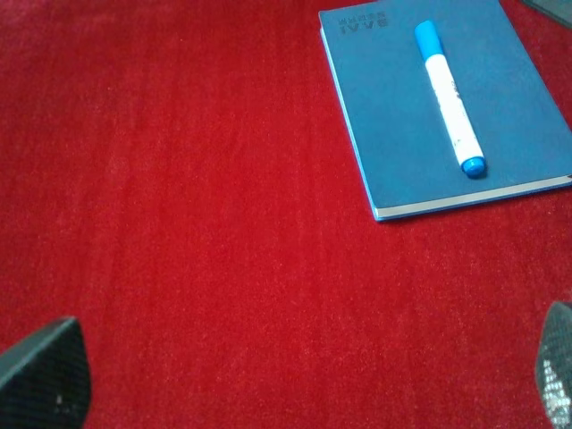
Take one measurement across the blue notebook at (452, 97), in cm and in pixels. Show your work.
True size: about 15.3 cm
Endpoints: (345, 118), (541, 80)
Size in the image = sqrt((541 - 345)^2 + (118 - 80)^2) = 200 px
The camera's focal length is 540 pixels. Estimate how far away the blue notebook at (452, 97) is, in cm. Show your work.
Distance = focal length * true size / size in the image = 540 * 15.3 / 200 = 41.3 cm
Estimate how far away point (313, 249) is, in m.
0.379
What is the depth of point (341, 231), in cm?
38.5
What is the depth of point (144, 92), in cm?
46.2
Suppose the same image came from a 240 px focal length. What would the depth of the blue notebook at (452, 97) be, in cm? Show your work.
Distance = focal length * true size / size in the image = 240 * 15.3 / 200 = 18.4 cm
